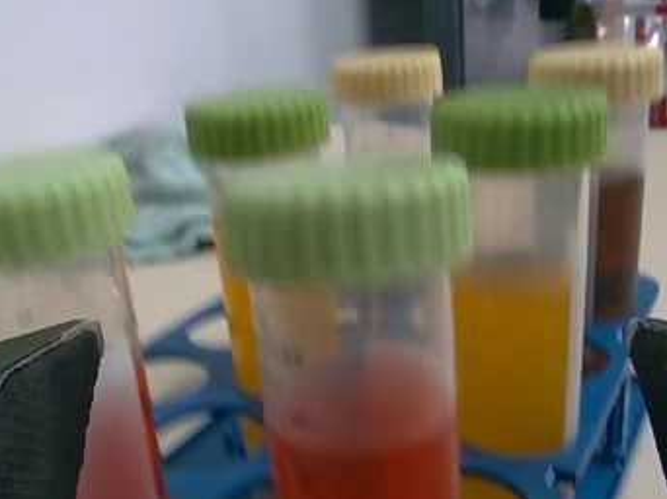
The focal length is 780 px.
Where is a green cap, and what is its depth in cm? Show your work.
Position in the image: (383, 219)
Edge pixels: (225, 235), (470, 214)
Apparent size = √((470 - 225)² + (235 - 214)²) = 246 px
Actual size ≈ 3.2 cm
Depth = focal length · actual size / apparent size = 780 · 3.2 / 246 = 10.1 cm
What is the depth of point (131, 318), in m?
0.137
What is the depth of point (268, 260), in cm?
9.9
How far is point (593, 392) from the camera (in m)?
0.188
